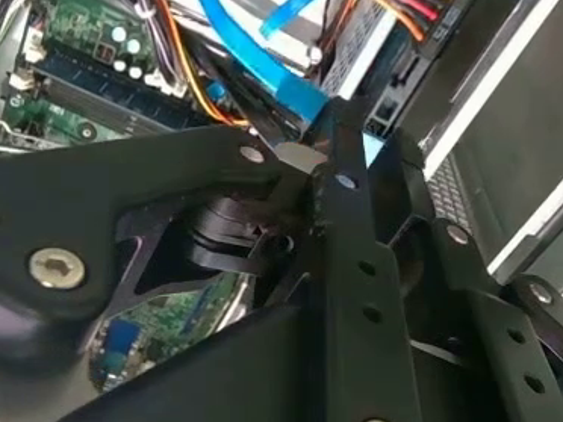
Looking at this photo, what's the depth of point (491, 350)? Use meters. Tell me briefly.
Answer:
The estimated depth of point (491, 350) from the camera is 0.086 metres.
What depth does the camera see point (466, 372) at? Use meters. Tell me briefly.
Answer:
The depth of point (466, 372) is 0.089 metres.
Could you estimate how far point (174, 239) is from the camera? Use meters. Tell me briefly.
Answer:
Point (174, 239) sits 0.105 metres from the camera.
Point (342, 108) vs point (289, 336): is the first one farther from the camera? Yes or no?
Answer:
yes
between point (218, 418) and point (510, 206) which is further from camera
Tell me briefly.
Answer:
As for point (218, 418) and point (510, 206), the farther away is point (510, 206).
